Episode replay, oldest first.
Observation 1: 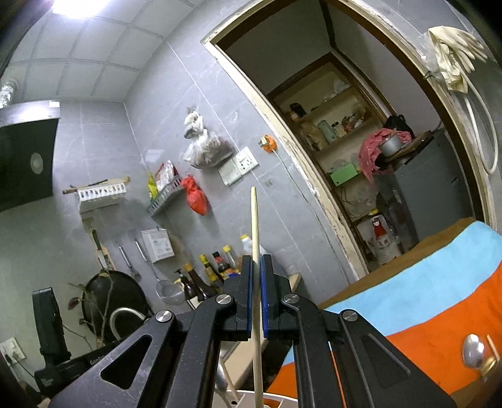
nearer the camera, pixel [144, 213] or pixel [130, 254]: pixel [130, 254]
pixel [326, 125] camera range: 67.4 inches
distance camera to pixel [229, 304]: 3.0 inches
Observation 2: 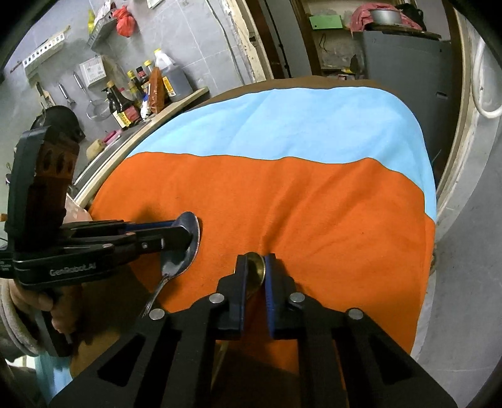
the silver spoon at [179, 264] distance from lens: 5.4 inches
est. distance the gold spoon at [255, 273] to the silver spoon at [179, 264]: 2.5 inches
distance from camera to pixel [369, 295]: 3.3 inches
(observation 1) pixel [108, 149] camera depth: 33.8 inches
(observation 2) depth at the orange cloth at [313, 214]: 5.0 inches
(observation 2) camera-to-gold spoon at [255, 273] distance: 4.3 inches
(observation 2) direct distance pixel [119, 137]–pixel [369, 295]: 41.0 inches
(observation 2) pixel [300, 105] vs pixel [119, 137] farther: pixel [119, 137]
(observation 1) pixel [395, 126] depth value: 45.9 inches
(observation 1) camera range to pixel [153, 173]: 40.0 inches
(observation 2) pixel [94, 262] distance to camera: 3.1 inches
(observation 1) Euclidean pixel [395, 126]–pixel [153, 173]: 72.9 inches
